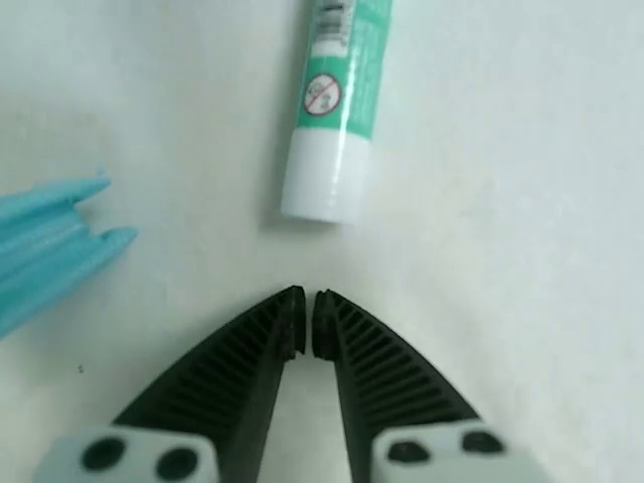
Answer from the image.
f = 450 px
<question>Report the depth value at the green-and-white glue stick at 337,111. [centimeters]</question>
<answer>Roughly 13.0 cm.</answer>
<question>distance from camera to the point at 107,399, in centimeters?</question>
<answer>Its depth is about 14.4 cm.</answer>
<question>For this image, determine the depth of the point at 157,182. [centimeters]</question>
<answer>Roughly 14.6 cm.</answer>
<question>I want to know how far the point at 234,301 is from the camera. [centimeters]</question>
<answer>14.2 cm, roughly.</answer>
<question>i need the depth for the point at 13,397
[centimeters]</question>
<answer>The camera is 14.8 cm from the point at 13,397.</answer>
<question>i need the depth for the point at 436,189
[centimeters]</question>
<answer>Looks like 13.8 cm.</answer>
